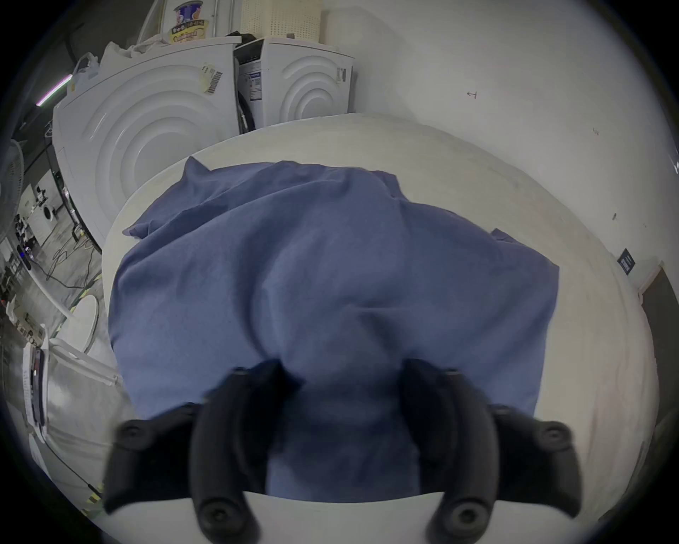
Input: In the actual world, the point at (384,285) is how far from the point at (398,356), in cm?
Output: 5.8 centimetres
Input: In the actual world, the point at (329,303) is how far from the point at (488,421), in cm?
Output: 12.3 centimetres
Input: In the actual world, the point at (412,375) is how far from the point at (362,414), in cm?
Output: 3.9 centimetres
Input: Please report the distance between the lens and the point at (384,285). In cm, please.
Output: 16.0 centimetres
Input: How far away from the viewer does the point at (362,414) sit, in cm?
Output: 10.5 centimetres
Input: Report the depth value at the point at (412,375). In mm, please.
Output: 105 millimetres
